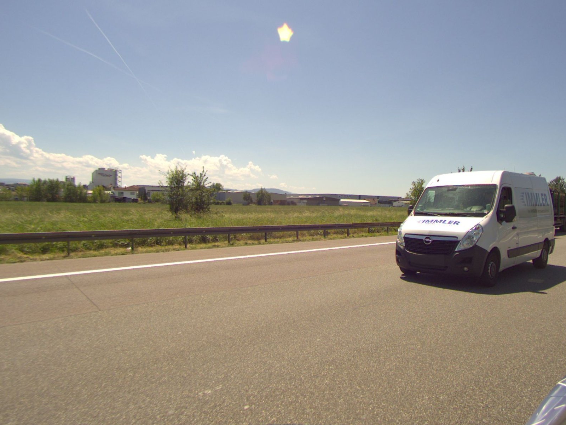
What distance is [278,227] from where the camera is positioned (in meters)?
16.6

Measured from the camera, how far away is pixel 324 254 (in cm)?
1157

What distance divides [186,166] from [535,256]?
17415 millimetres

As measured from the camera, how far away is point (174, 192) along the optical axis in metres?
20.5

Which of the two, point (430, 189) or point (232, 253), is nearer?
point (430, 189)

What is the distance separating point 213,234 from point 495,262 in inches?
480

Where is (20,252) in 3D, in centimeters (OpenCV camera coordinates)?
(-837, 122, 1135)

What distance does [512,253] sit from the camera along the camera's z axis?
7544 millimetres

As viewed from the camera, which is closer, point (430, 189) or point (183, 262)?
point (430, 189)

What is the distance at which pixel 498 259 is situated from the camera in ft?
23.4

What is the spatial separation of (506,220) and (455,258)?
1.48m

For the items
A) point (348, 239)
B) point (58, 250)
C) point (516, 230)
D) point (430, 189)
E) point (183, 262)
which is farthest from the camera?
point (348, 239)

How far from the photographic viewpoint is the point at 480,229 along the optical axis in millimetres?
6955

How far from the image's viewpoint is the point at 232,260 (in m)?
10.2

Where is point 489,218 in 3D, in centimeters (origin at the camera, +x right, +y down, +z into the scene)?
(420, 12, 709)

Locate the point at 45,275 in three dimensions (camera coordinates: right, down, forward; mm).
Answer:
(-5597, 1417, 8372)

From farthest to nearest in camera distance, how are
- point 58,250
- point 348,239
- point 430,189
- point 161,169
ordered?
point 161,169, point 348,239, point 58,250, point 430,189

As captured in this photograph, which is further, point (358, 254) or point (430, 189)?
point (358, 254)

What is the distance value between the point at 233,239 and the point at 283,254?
13.9ft

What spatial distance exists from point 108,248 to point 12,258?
3.24m

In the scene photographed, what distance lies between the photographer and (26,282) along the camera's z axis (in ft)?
23.5

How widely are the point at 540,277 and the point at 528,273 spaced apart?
0.48m

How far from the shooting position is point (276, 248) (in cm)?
1333
